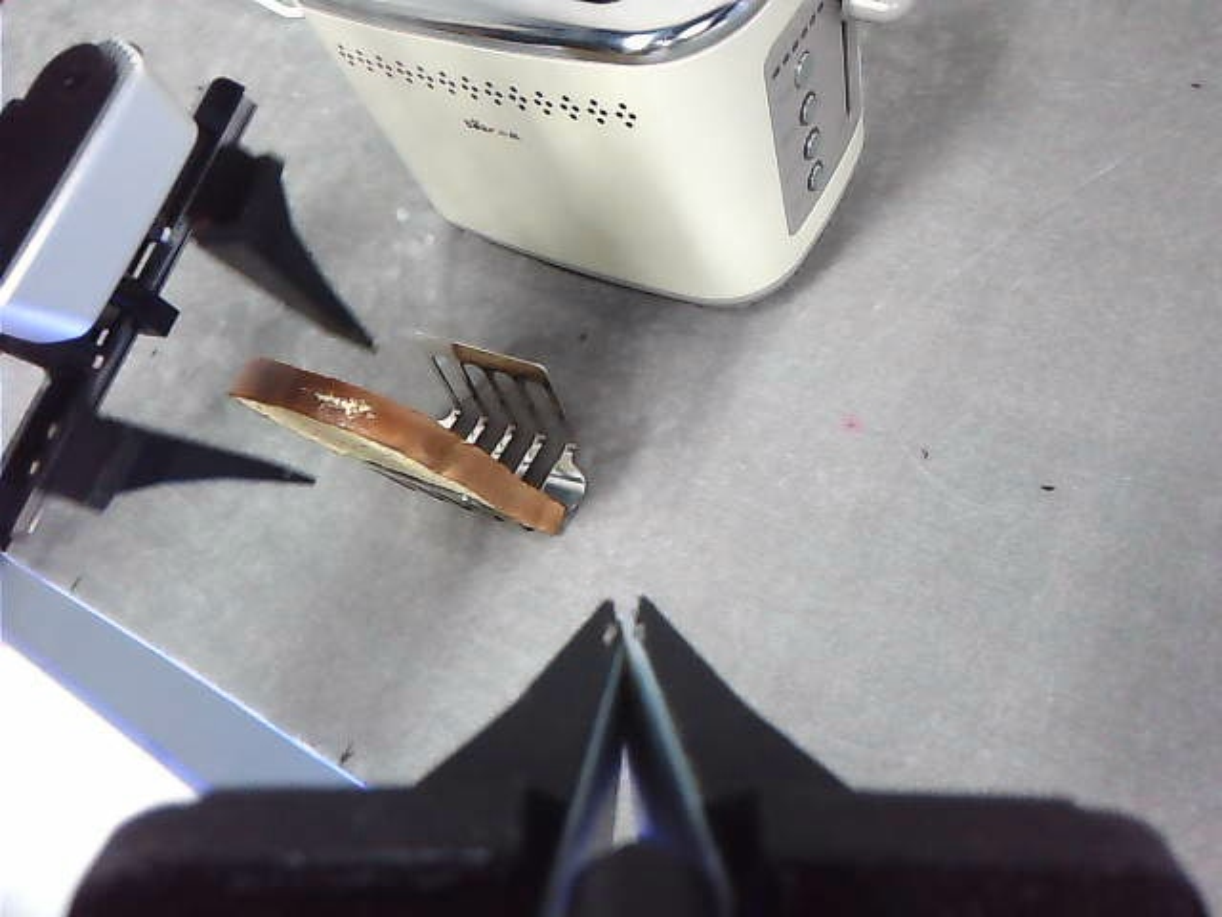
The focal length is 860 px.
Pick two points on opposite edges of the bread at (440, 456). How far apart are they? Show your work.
Physical span ≈ 15.6 cm
Edge pixels: (238, 376), (559, 504)
Span in pixels = √((559 − 238)² + (504 − 376)²) = 346 px
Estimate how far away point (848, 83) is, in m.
0.411
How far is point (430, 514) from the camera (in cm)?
46.7
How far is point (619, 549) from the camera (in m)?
0.428
